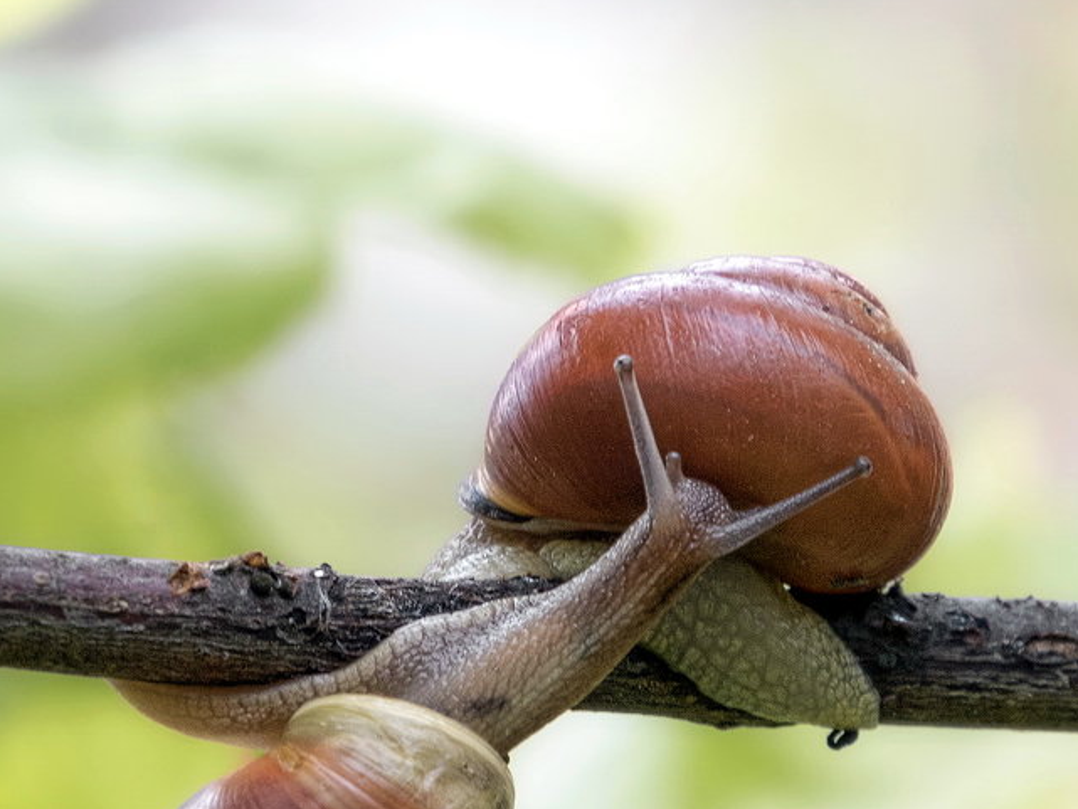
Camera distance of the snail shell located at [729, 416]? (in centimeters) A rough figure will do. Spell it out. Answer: Eleven centimetres
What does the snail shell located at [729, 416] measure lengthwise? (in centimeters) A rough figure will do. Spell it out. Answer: Two centimetres
